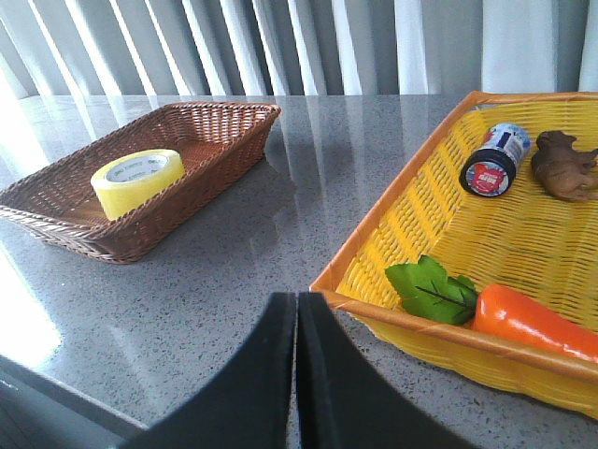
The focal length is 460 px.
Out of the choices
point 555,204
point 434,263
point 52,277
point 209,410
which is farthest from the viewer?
point 52,277

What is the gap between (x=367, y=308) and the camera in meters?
0.276

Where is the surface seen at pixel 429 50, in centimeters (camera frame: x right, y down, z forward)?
(21.7, -26.6, 75.4)

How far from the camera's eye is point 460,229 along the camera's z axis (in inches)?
17.45

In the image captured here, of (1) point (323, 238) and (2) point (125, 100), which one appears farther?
(2) point (125, 100)

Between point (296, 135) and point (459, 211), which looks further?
point (296, 135)

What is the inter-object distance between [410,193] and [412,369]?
0.154 m

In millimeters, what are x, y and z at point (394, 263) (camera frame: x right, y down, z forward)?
(80, 40, 374)

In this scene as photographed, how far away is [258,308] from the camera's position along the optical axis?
0.418m

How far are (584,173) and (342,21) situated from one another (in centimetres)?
50.2

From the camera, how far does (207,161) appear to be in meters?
0.556

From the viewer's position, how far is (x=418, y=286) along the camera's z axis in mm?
317

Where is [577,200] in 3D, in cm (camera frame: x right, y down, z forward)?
(27.0, -1.2, 44.5)

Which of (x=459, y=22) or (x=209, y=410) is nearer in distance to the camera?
(x=209, y=410)

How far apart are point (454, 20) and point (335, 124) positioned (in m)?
0.250

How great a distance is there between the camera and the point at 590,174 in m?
0.455

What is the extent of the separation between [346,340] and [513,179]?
0.427 metres

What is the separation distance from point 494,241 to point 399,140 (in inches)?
10.82

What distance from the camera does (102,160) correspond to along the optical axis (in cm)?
69.1

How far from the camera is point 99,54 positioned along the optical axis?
1.143m

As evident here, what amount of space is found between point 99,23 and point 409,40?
76.4 centimetres

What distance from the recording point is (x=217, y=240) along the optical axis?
20.69 inches

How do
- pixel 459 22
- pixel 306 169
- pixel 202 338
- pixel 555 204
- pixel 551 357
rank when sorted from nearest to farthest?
pixel 551 357 → pixel 202 338 → pixel 555 204 → pixel 306 169 → pixel 459 22
